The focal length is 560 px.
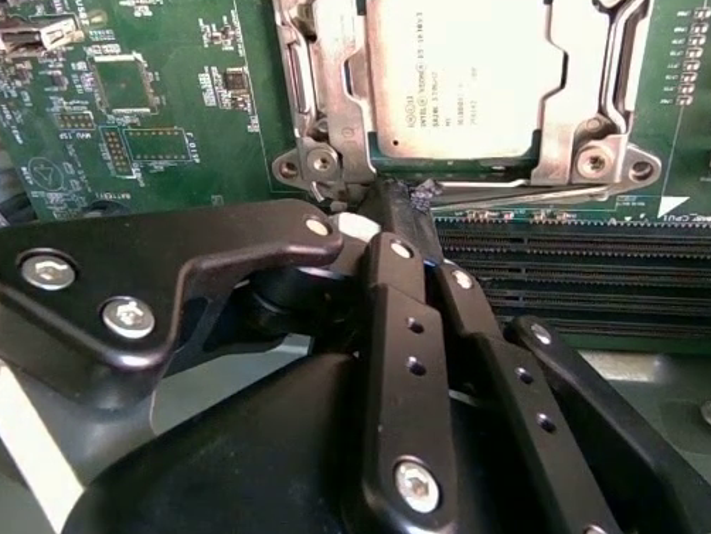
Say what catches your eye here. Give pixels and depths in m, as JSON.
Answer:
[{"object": "cover", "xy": [595, 78], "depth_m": 0.125}, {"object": "thin metal rod", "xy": [540, 199], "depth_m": 0.149}]

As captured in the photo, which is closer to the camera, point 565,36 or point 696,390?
point 565,36

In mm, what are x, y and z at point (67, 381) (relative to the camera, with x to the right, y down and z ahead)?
(-35, 14, 68)

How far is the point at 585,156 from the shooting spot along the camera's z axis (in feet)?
0.44

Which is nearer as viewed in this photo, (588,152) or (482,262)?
(588,152)

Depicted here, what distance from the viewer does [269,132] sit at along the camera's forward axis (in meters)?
0.16

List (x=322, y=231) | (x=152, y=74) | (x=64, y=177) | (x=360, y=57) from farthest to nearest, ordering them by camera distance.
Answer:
(x=64, y=177)
(x=152, y=74)
(x=360, y=57)
(x=322, y=231)

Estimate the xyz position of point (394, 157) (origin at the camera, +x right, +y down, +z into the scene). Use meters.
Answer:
(0.010, -0.029, 0.148)

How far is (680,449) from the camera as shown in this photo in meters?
0.15

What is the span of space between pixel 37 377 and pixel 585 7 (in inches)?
4.78

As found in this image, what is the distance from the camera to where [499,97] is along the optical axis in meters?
0.13

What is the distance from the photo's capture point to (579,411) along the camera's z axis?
0.10m

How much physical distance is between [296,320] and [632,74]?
92 mm

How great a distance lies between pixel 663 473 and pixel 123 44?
0.16 metres

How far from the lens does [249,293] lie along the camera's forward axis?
0.11 metres

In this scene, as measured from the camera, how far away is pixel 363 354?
0.296 feet

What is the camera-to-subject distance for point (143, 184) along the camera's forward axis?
0.577 feet

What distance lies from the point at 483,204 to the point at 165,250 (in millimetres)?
94
